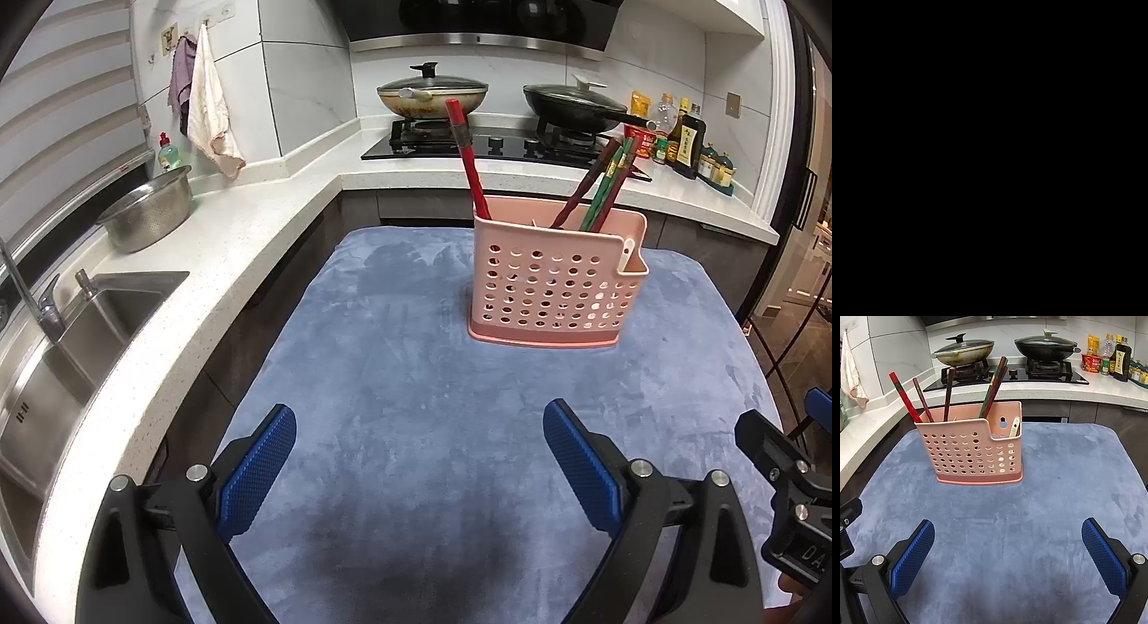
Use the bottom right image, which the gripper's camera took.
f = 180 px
[request] In terms of distance from the camera, does the surface at (x=1110, y=586) exceed the pale utensil at (x=1014, y=428)? Reply YES or NO.
[reply] NO
[request] ok so the surface at (x=1063, y=488) and the surface at (x=1055, y=528), which one is further away from the camera in this shot
[reply] the surface at (x=1063, y=488)
[request] What's the camera depth reading for the surface at (x=907, y=503)?
[reply] ~35.2 centimetres
[request] At what distance from the camera does the surface at (x=956, y=622) appear?
[reply] ~18.3 centimetres
[request] How far off is the surface at (x=924, y=439) from whoever took this picture?
[reply] ~31.5 centimetres
[request] From this vantage point, how far off is the surface at (x=914, y=338)?
[reply] ~81.8 centimetres
